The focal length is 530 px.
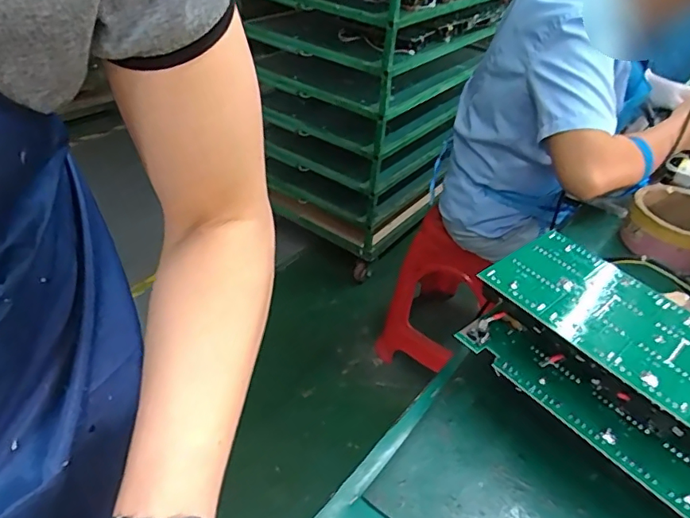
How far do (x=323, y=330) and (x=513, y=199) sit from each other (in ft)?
2.434

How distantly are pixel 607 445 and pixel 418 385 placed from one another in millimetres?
1100

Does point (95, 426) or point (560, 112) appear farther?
point (560, 112)

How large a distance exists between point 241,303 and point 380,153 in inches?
49.90

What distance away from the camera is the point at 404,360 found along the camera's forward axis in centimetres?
153.7

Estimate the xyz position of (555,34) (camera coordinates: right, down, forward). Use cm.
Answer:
(32.0, -34.1, 77.6)

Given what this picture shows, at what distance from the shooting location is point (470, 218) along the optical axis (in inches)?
44.49

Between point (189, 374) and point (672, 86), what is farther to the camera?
point (672, 86)

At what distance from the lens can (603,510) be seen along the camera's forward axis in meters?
0.420

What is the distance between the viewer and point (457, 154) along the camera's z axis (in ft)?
3.539

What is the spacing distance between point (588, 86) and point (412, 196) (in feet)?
3.424

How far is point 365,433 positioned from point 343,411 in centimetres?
9.1

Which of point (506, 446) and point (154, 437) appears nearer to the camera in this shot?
point (154, 437)

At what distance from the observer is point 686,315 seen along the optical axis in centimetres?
45.3

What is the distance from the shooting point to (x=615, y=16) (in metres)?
0.987

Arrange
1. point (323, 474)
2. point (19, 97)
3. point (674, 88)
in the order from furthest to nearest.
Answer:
1. point (323, 474)
2. point (674, 88)
3. point (19, 97)

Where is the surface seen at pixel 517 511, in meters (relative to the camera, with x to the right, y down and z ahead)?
(0.136, 0.198, 0.417)

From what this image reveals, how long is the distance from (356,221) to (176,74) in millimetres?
1492

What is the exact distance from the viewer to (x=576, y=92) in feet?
2.464

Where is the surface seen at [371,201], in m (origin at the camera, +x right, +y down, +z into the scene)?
(0.086, -0.186, 1.681)

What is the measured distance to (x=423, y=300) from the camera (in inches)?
71.34

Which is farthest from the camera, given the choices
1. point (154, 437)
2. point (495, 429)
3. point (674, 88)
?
point (674, 88)

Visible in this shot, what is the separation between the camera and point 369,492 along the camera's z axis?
0.419 meters
